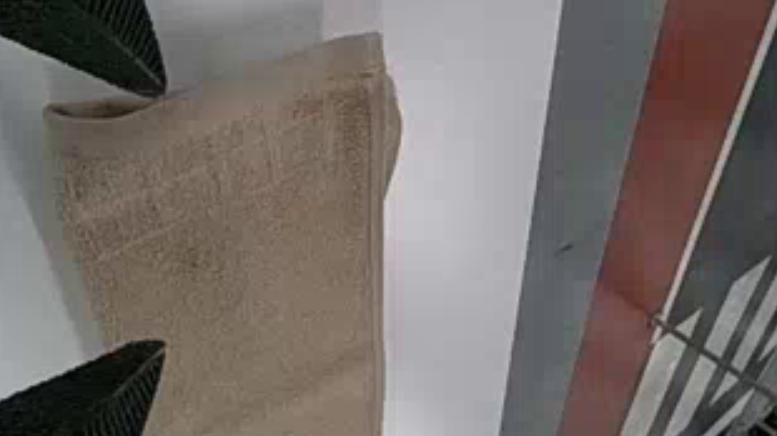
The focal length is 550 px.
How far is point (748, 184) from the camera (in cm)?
308.1
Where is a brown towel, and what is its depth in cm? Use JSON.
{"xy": [224, 179], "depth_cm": 26.2}
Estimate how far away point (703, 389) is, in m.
4.833
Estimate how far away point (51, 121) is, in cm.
20.8
